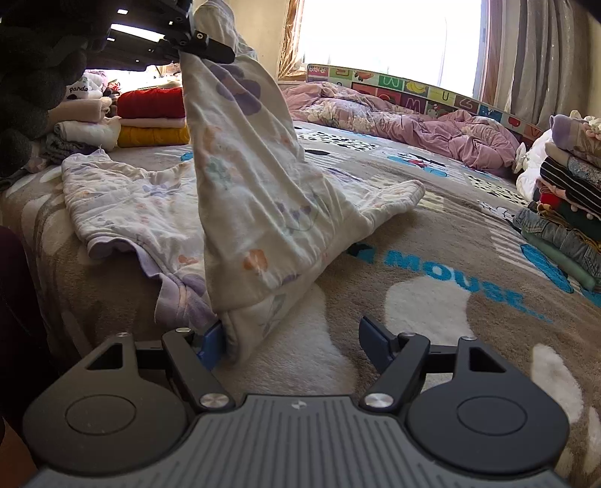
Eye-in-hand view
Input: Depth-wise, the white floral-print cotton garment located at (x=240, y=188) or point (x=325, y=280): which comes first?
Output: white floral-print cotton garment located at (x=240, y=188)
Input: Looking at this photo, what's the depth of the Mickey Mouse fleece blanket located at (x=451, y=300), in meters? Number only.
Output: 0.19
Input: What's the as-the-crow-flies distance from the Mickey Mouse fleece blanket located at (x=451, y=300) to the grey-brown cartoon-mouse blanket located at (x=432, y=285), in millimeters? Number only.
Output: 22
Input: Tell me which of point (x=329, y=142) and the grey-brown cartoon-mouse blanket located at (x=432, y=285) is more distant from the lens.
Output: point (x=329, y=142)
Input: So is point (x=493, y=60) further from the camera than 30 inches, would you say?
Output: Yes.
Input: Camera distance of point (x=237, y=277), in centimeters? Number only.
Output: 12
